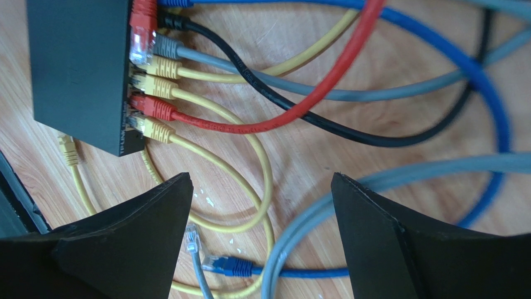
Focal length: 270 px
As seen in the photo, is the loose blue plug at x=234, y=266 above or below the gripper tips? Below
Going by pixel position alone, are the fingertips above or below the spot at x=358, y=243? Above
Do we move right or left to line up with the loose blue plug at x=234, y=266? Left
